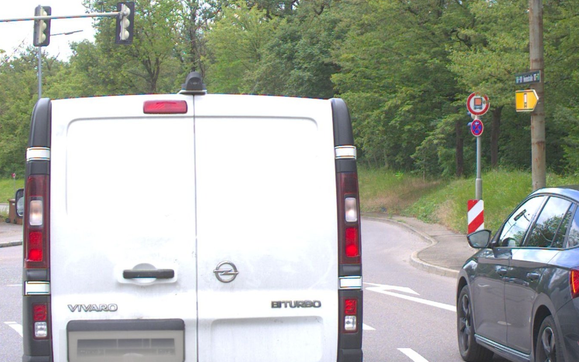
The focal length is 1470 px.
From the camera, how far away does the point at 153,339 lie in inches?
290

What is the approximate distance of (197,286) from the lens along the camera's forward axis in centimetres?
740

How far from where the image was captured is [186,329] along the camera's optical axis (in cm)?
756

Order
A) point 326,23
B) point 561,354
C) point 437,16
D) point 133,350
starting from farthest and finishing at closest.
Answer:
point 326,23, point 437,16, point 561,354, point 133,350

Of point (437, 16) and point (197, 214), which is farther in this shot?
point (437, 16)

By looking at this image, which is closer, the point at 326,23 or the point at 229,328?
the point at 229,328

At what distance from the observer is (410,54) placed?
188ft

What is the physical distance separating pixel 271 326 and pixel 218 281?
0.35 meters

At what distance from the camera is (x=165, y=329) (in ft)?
24.3

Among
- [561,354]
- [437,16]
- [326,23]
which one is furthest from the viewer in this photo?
[326,23]

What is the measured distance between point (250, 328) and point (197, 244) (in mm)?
505

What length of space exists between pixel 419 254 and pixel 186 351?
21446mm

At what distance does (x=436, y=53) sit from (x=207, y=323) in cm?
4805

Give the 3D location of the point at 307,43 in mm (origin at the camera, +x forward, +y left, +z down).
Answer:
(80092, -947, -7482)

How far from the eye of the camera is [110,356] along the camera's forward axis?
24.2ft

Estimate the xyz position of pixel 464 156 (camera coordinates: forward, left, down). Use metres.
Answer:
(65.51, -7.78, -1.07)

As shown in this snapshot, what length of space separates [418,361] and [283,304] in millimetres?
4713

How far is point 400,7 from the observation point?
55380mm

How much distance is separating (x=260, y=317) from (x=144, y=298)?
60cm

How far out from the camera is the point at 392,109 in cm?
5459

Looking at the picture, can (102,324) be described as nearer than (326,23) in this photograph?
Yes

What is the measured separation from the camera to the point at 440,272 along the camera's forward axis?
2351cm

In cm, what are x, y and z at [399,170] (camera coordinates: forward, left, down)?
(6630, -499, -48)
